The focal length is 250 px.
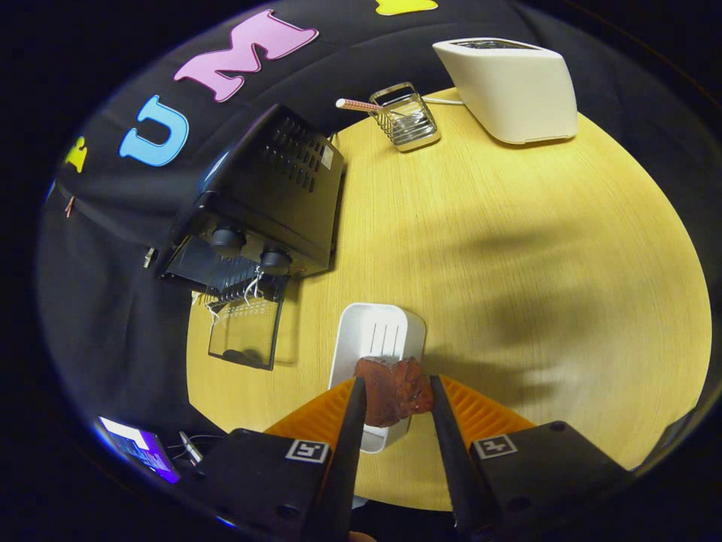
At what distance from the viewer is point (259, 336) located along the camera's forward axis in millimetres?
384

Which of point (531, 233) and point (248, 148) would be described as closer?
point (531, 233)

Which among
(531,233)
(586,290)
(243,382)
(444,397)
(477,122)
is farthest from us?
(243,382)

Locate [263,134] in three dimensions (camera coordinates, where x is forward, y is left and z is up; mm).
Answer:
(251, 131, 200)

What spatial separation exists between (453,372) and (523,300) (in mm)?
93

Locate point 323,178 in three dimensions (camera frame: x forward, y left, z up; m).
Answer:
(0.349, 0.060, 0.162)

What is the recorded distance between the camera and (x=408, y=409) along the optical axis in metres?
0.119

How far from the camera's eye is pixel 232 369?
17.07 inches

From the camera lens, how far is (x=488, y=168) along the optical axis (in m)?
0.245

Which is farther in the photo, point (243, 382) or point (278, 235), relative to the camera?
point (243, 382)

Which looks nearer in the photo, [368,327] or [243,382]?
[368,327]

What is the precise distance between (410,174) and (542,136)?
19.6 cm

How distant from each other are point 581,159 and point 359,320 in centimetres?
33.6

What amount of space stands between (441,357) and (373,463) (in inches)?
6.45

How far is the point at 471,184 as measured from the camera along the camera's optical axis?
25.1 cm

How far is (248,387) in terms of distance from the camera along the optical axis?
14.74 inches

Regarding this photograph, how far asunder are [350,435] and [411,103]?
0.402 m

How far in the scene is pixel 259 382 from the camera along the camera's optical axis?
357 millimetres

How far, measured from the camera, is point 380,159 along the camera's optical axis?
1.260 ft

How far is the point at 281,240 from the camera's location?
0.859 ft

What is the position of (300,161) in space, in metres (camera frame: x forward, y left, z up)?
(0.306, 0.088, 0.174)

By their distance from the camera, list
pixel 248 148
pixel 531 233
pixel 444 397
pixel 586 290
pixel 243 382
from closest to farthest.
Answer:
1. pixel 444 397
2. pixel 586 290
3. pixel 531 233
4. pixel 248 148
5. pixel 243 382

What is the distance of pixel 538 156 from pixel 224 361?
0.714 m
